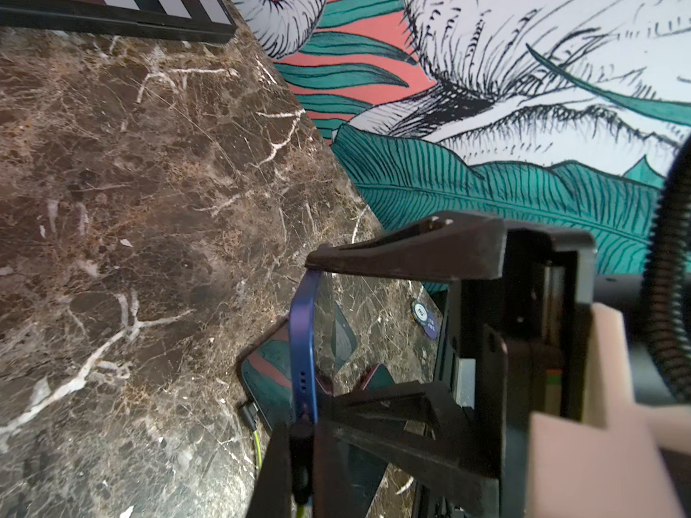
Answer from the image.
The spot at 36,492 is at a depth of 14.4 centimeters.
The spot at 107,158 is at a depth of 23.0 centimeters.
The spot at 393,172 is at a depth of 57.6 centimeters.
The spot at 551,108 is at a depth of 46.7 centimeters.
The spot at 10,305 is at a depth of 15.8 centimeters.
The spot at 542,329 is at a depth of 12.9 centimeters.
